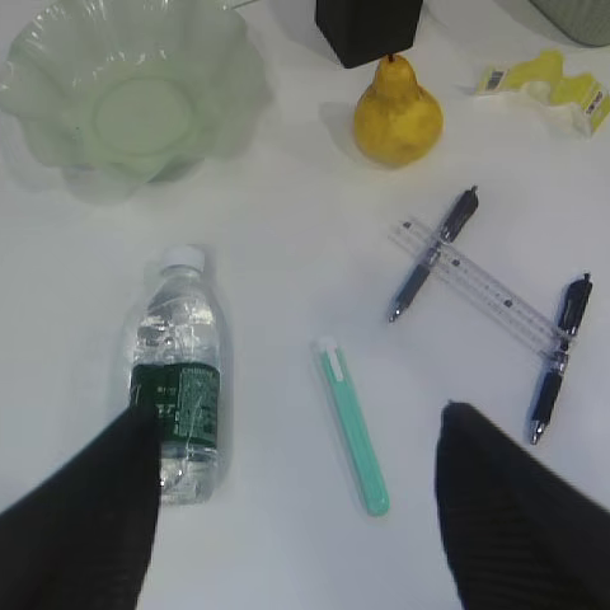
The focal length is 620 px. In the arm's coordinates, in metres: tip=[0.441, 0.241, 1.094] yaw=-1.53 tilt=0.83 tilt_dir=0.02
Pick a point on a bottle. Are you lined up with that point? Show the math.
Bottle: pixel (177, 352)
Going straight down, the gripper lands at: (280, 554)
Gap right in the picture ≈ -0.070 m
Gap up in the picture ≈ 0.118 m
Picture right, in the arm's axes = (cos(yaw), sin(yaw)) = (cos(-1.53), sin(-1.53)) = (0.041, -0.999)
Picture up, in the arm's axes = (-sin(yaw), cos(yaw)) = (0.999, 0.041)
Move = gap right · picture right + gap up · picture up = -0.070 · (0.041, -0.999) + 0.118 · (0.999, 0.041) = (0.115, 0.075) m
Goal = tip + move = (0.441, 0.241) + (0.115, 0.075) = (0.556, 0.316) m
Length of the move = √(0.115² + 0.075²) = 0.137 m
Lined up (within 0.02 m)? 0.137 ≥ 0.02, so no
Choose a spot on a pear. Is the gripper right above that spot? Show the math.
Pear: pixel (397, 117)
Going straight down, the gripper lands at: (280, 554)
Gap right in the picture ≈ 0.088 m
Gap up in the picture ≈ 0.317 m
Picture right, in the arm's axes = (cos(yaw), sin(yaw)) = (cos(-1.53), sin(-1.53)) = (0.041, -0.999)
Picture up, in the arm's axes = (-sin(yaw), cos(yaw)) = (0.999, 0.041)
Move = gap right · picture right + gap up · picture up = 0.088 · (0.041, -0.999) + 0.317 · (0.999, 0.041) = (0.320, -0.075) m
Goal = tip + move = (0.441, 0.241) + (0.320, -0.075) = (0.761, 0.166) m
Length of the move = √(0.320² + (-0.075)²) = 0.329 m
Lined up (within 0.02 m)? 0.329 ≥ 0.02, so no
